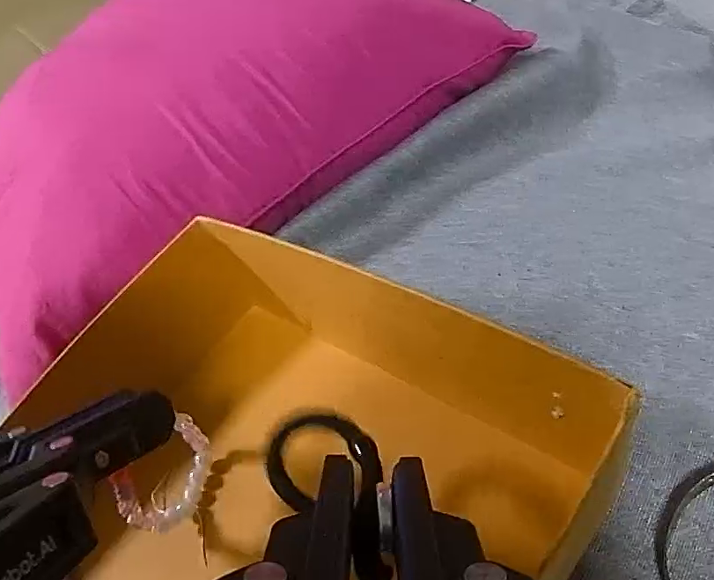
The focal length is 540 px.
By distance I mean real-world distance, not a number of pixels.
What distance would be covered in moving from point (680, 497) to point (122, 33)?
1.404 feet

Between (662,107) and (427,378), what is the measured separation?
287 mm

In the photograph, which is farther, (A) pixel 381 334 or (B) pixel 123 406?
(A) pixel 381 334

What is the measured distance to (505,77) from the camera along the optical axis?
346 mm

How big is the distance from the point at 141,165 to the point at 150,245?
47mm

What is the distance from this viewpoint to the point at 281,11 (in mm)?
312

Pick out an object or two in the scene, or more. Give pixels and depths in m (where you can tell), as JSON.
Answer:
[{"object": "open orange box", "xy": [531, 378], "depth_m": 0.145}, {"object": "magenta pillow", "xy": [214, 132], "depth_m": 0.274}, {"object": "silver bangle", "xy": [680, 538]}, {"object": "pink beaded bracelet", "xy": [187, 466]}, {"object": "black ring bangle", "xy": [302, 430]}]

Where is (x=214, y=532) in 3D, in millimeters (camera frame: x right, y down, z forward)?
(-55, 92, 187)

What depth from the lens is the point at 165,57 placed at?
11.98 inches

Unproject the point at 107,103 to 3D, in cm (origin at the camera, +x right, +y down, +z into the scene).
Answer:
(-15.1, -11.6, 29.2)

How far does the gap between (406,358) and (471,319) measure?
5.5 centimetres

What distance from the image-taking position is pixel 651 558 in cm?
14.4

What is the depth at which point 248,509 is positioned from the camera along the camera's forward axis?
191 millimetres

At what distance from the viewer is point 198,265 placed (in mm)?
243

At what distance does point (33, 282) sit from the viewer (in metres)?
0.245

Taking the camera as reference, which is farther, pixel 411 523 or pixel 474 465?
pixel 474 465

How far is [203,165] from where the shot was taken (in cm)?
26.8

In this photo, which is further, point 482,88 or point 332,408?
point 482,88
